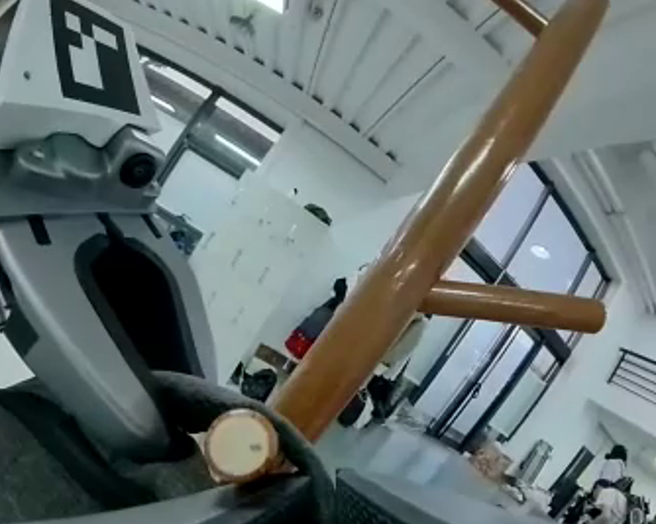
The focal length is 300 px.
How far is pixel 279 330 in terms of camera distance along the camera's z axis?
350.5cm

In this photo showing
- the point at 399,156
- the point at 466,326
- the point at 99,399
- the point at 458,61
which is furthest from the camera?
the point at 466,326

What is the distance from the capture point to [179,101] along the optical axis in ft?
11.560

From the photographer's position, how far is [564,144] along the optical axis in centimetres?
156.5

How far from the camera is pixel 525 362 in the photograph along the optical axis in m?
4.489

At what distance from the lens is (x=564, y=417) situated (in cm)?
438.1

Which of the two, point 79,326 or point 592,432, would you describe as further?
point 592,432

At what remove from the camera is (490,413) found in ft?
14.567

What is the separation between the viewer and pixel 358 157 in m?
3.543

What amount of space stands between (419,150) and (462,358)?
128.87 inches

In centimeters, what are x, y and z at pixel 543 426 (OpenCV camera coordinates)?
(418.1, 296.3, 436.8)

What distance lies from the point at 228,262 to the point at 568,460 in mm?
7546

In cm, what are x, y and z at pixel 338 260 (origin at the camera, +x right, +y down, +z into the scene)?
(12.8, -2.6, 356.0)

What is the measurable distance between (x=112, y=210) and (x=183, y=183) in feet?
13.336

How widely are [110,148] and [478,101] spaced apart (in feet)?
7.900

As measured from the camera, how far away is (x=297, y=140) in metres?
3.555

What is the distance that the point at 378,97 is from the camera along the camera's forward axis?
2.730 metres

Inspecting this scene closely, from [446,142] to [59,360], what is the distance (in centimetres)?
298.8

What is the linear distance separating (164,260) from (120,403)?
86mm

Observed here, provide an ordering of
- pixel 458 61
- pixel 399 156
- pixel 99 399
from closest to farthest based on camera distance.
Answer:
pixel 99 399, pixel 458 61, pixel 399 156

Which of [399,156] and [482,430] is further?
[482,430]

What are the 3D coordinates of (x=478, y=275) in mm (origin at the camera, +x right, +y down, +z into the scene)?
(2280, 151, 4264)

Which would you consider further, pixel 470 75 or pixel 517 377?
pixel 517 377
